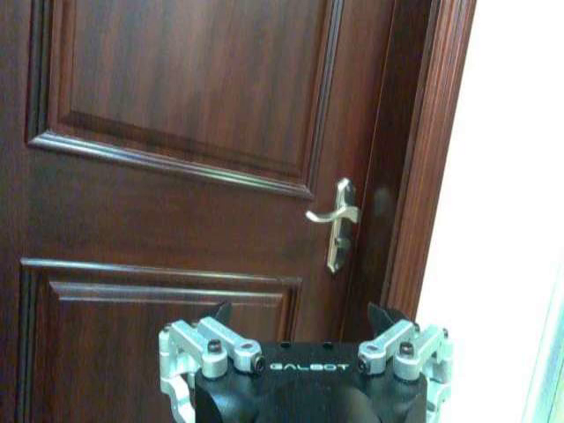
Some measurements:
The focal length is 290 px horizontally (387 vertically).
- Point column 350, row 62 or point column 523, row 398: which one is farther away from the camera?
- point column 523, row 398
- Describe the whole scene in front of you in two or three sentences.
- A dark reddish-brown door with raised rectangular panels fills most of the view, and a shiny metal lever handle is mounted near its right edge. A matching frame runs along the right side of the door, with a bright white wall beyond it. My black and silver gripper is visible at the bottom.
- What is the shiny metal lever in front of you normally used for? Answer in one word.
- Opening
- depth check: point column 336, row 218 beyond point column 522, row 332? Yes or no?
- no
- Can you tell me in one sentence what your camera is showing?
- My camera shows a dark reddish-brown panelled door with a metal handle, with my gripper at the bottom of the view.
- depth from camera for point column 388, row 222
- approx. 20.4 inches
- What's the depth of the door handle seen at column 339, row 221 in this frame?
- approx. 21.8 inches
